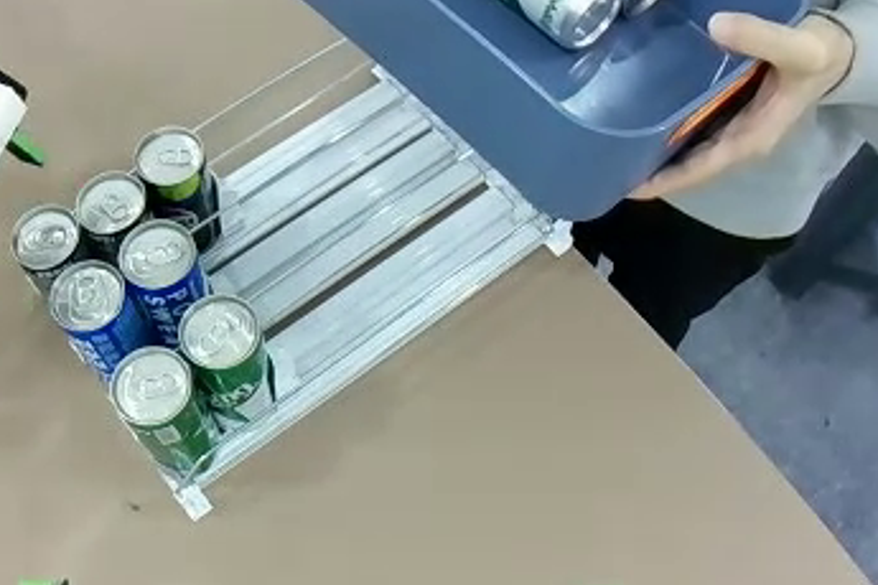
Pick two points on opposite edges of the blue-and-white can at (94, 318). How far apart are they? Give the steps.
True size ≈ 4.5 cm
Edge pixels: (70, 335), (127, 297)
Size in pixels = √((127 − 70)² + (335 − 297)²) = 69 px
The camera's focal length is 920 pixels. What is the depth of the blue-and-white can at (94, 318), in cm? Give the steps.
Depth = focal length × true size / size in pixels = 920 × 4.5 / 69 = 60.0 cm
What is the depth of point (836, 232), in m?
1.48
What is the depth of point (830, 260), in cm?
158.0
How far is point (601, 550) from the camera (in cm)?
64.1
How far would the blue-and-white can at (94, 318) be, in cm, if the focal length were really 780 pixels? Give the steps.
Depth = focal length × true size / size in pixels = 780 × 4.5 / 69 = 50.9 cm
